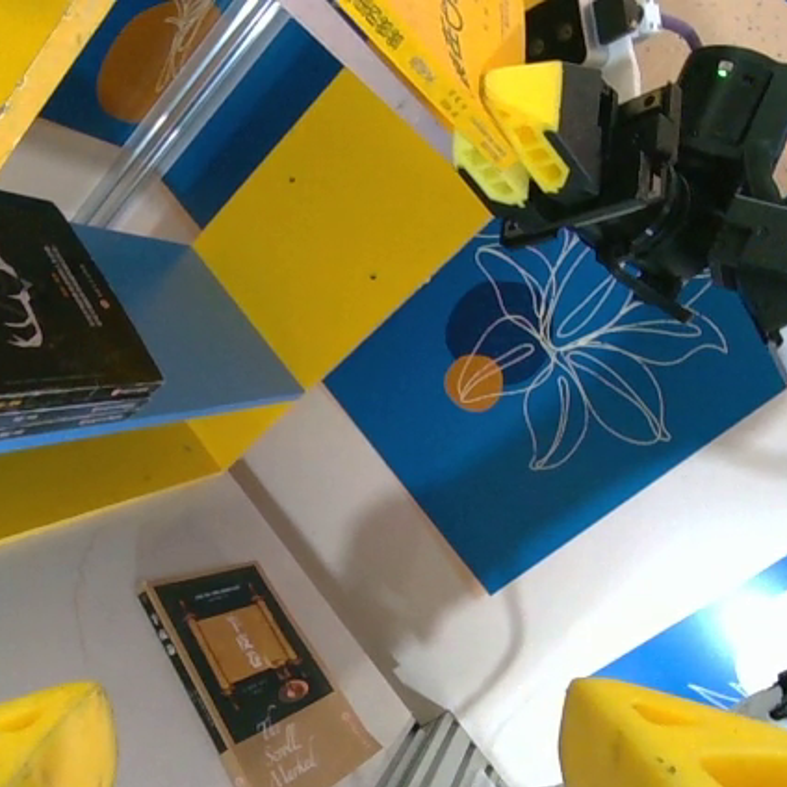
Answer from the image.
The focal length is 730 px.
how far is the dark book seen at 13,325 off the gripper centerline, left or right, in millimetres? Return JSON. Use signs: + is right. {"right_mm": -168}
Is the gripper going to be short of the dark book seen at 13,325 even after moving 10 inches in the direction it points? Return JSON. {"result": true}
